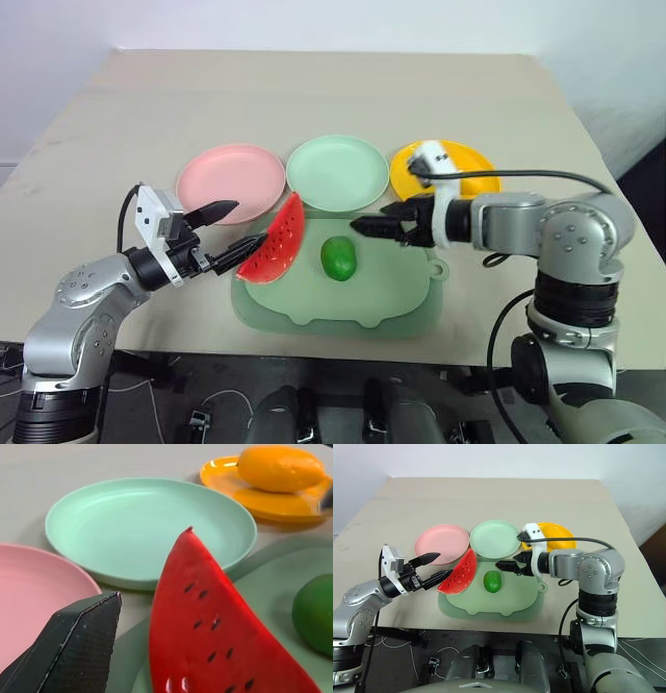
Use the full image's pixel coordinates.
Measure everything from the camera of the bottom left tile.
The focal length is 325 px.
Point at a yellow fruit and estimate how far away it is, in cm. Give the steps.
Position in the image: (281, 467)
Opposite edges: (237, 468), (323, 468)
Apparent size = 323 - 237 = 86 px
True size ≈ 11.1 cm
Depth = focal length * true size / apparent size = 325 * 11.1 / 86 = 41.9 cm
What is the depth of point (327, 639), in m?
0.203
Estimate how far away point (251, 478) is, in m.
0.428
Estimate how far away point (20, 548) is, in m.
0.253
